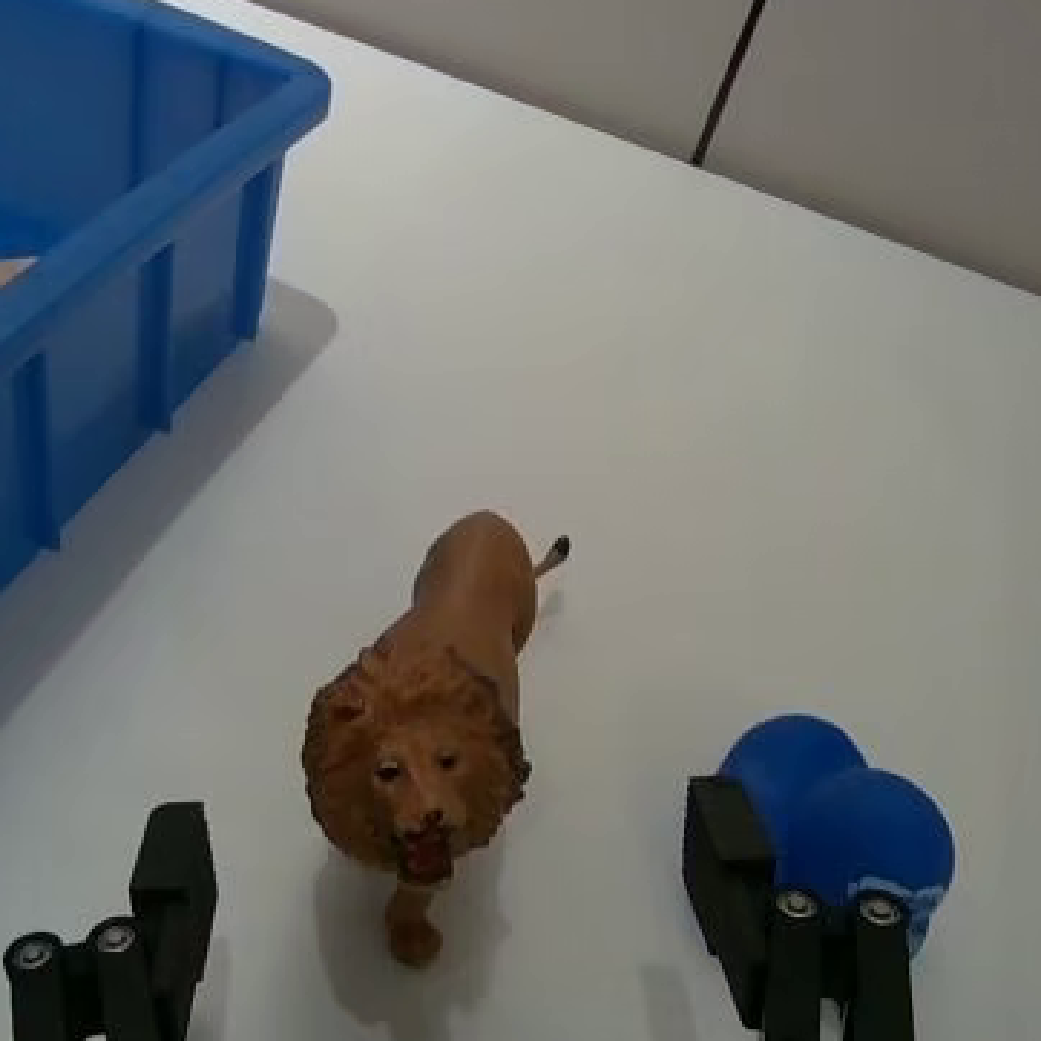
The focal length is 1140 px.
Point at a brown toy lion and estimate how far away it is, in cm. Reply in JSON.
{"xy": [415, 769], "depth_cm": 14.7}
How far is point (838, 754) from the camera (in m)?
0.214
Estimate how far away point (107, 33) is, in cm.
28.2
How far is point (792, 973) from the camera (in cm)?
14.3
